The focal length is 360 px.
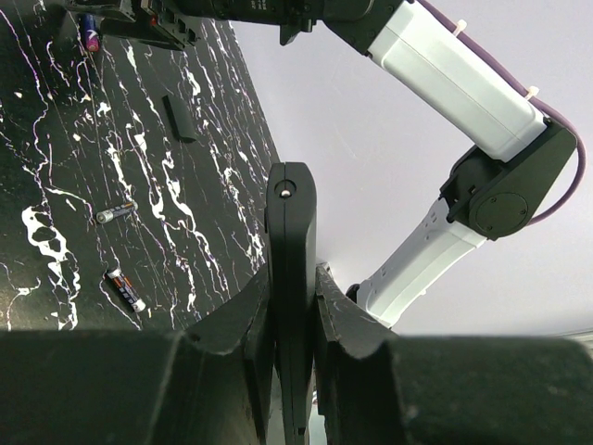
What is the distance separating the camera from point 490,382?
3.1cm

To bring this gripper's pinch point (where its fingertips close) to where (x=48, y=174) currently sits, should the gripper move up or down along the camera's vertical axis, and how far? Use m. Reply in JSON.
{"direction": "up", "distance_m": 0.059}

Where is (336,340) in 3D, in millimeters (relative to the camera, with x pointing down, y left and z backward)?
(23, -8, -73)

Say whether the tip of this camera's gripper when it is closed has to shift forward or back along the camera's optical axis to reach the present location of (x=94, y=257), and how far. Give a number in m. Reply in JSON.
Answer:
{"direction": "forward", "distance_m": 0.141}

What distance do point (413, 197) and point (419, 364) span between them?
0.804 metres

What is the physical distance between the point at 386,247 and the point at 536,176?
0.502 meters

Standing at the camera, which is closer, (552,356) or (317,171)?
(552,356)

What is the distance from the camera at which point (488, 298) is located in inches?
31.95

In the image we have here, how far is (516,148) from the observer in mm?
345

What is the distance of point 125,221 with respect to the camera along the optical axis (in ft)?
1.089

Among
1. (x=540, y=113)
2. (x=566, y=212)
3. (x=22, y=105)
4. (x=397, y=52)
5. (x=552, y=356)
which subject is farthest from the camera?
(x=566, y=212)

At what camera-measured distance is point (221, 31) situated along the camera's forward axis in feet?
2.268

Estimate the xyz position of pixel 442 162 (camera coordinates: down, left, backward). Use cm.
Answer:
(-13.4, -30.6, -76.3)

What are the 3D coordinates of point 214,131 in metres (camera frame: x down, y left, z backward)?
(-0.144, 0.126, -0.546)

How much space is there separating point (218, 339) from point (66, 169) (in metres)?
0.286

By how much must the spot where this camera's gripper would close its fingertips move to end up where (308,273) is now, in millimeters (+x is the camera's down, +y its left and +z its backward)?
(-7, -5, 52)

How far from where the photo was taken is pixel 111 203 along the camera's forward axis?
32.3 cm

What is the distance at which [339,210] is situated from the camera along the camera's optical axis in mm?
849

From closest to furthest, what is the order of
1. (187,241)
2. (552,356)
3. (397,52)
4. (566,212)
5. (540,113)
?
(552,356) < (397,52) < (540,113) < (187,241) < (566,212)

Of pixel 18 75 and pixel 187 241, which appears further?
pixel 187 241

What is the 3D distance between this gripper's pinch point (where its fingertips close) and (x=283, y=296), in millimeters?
49

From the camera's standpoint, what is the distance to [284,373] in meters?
0.116

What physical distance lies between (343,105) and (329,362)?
0.786m

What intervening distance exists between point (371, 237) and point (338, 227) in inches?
3.11

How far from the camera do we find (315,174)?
0.846 meters

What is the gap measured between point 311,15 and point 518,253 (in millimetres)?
706

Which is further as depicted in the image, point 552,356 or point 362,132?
point 362,132
